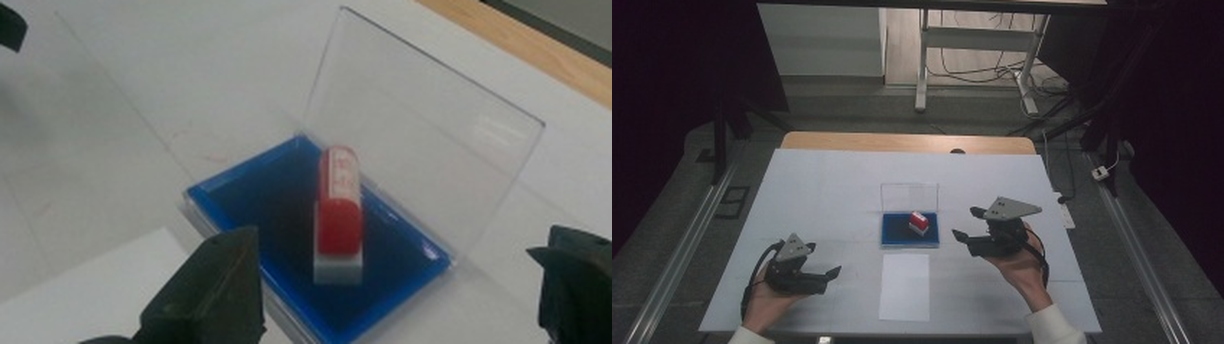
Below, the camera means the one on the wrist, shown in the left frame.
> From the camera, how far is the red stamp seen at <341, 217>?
Around 21.1 cm
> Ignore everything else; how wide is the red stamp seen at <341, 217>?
Around 2.2 cm
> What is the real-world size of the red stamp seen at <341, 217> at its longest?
Around 6.6 cm
